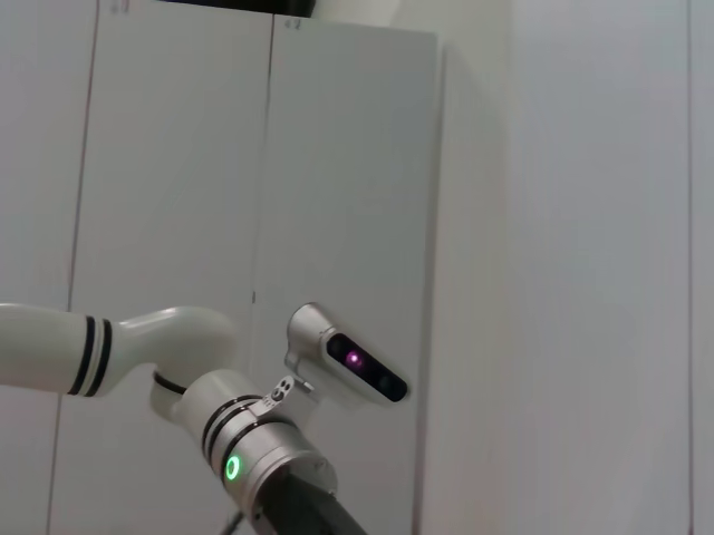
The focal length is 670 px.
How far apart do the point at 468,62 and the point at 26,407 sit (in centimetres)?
107.5

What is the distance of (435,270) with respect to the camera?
139.6cm

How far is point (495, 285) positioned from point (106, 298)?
0.766 meters

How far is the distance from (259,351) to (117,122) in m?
0.541

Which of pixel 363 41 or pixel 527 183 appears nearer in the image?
pixel 527 183

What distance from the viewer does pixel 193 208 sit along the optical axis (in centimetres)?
137.5

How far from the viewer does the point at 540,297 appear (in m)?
0.946

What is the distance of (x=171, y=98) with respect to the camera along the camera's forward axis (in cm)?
137.6

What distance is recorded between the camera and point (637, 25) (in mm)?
763

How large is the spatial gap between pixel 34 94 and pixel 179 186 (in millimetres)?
326

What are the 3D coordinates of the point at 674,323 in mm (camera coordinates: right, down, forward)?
(311, 54, 685)

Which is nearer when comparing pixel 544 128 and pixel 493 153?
pixel 544 128

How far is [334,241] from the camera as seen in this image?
4.638 feet

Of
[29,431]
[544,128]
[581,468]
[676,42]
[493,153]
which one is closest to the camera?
[676,42]

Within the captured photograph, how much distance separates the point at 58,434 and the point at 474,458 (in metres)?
0.804

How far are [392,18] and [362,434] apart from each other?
3.644 ft

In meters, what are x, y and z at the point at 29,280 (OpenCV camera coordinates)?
(-0.652, 0.019, 1.327)

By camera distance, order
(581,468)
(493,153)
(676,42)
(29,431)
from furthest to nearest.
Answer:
(29,431) → (493,153) → (581,468) → (676,42)

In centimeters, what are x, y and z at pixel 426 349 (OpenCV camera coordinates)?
(13.1, 16.7, 142.1)

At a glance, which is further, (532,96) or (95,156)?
(95,156)

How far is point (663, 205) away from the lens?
710mm

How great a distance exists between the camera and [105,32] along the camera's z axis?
1.362 m

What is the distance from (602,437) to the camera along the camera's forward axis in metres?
0.788
